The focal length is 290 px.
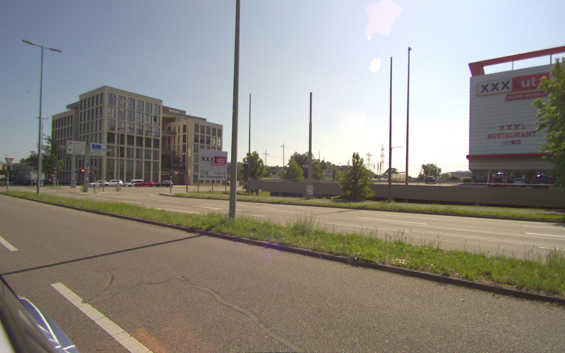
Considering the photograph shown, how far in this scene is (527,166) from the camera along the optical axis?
62.3 m

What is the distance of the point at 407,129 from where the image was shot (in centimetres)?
2789

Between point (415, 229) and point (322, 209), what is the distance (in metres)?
10.1

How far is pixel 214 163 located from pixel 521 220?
35.7m

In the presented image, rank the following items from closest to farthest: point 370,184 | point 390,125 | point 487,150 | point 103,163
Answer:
point 390,125 → point 370,184 → point 487,150 → point 103,163

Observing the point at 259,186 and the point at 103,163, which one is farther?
the point at 103,163

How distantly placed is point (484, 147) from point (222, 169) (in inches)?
2377

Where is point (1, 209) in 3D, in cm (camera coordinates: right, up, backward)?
(-1461, -176, -1552)

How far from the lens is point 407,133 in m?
27.8

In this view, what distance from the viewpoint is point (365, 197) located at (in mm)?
25093

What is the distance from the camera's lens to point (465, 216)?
1540cm

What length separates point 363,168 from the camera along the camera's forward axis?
989 inches

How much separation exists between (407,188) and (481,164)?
174 ft

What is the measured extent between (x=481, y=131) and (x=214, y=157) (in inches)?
2429

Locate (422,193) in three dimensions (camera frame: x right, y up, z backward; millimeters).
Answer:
(13090, -1559, -26588)

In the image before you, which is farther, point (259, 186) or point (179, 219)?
point (259, 186)

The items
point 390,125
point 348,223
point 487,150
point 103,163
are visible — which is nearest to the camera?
point 348,223

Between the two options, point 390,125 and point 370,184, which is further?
point 370,184

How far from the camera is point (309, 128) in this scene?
27477 millimetres

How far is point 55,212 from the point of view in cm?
1391

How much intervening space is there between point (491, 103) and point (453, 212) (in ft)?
217

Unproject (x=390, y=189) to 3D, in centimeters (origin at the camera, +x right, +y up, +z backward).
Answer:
(883, -110, -2301)

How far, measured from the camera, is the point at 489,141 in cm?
6648
